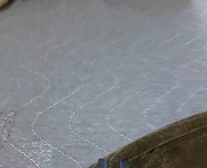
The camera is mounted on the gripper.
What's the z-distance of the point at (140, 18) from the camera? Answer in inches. 17.6 inches
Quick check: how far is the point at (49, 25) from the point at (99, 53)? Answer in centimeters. 16.0 centimeters
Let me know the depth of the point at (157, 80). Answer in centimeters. 32.1 centimeters
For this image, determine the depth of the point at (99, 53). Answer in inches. 14.4 inches
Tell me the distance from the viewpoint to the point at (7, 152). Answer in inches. 9.4 inches
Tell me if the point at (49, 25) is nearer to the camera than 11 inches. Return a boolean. false
